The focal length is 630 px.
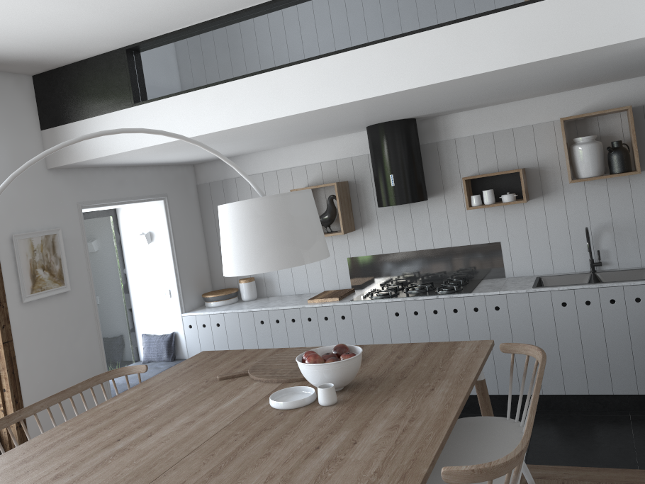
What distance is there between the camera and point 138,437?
8.81ft

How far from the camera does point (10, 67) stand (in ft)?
13.6

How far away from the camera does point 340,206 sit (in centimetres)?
540

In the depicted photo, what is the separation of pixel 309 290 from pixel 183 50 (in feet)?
8.80

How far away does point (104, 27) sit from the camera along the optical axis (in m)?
3.64

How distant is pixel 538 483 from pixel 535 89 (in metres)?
2.57

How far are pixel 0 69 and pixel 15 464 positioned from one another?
2.79 metres

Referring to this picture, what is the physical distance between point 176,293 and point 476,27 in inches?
147

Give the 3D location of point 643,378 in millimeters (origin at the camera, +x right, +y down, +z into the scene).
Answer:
(2172, 916, 4405)

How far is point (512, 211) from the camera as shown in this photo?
5.13 m

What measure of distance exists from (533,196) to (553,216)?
0.21 meters

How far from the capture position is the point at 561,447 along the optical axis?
4.07 m

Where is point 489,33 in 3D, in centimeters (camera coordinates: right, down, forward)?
(85, -107, 322)

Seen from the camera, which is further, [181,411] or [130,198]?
[130,198]

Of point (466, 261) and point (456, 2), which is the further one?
point (466, 261)

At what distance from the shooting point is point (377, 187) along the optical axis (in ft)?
17.0

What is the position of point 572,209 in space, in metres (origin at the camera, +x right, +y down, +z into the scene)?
(1.93, -0.26, 4.96)

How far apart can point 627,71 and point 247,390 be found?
3.24 metres

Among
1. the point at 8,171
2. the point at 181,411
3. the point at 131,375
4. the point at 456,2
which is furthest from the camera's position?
the point at 131,375

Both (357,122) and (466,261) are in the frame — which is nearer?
(357,122)

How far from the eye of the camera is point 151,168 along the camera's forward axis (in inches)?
221

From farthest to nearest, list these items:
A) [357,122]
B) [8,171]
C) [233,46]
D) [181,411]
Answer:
[357,122], [8,171], [233,46], [181,411]

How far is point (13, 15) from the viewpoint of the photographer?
3182mm
